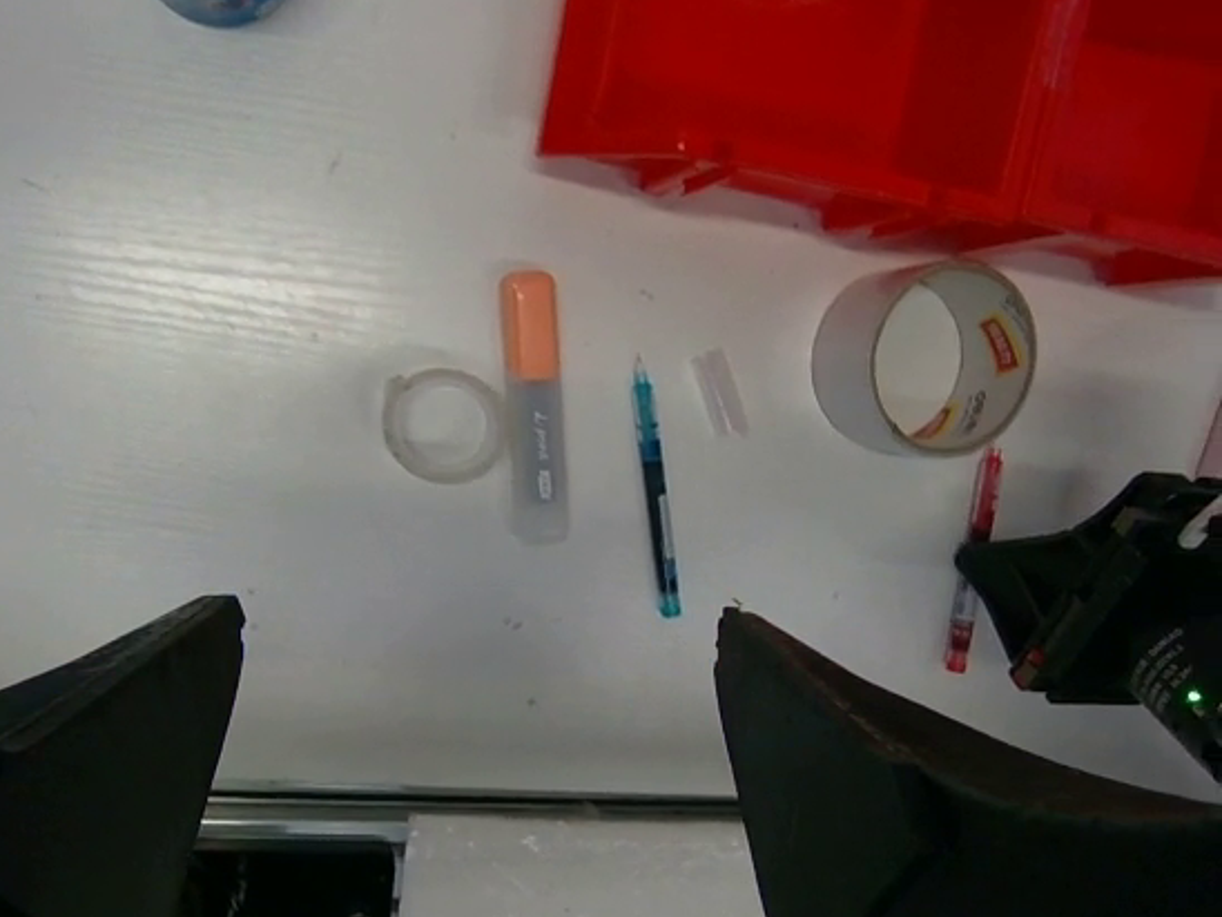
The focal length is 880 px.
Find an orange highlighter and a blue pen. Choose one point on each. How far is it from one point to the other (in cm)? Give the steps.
Orange highlighter: at (531, 291), depth ≈ 36.6 cm
Blue pen: at (645, 409), depth ≈ 39.6 cm
Offset in the image plane ≈ 6.9 cm
Depth offset = 39.6 - 36.6 = 3.0 cm
Straight-line distance = √(offset in the image plane² + depth offset²) = √(6.9² + 3.0²) = 7.5 cm
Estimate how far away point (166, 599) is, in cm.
37.6
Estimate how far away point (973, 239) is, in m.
0.388
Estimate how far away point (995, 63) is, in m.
0.341
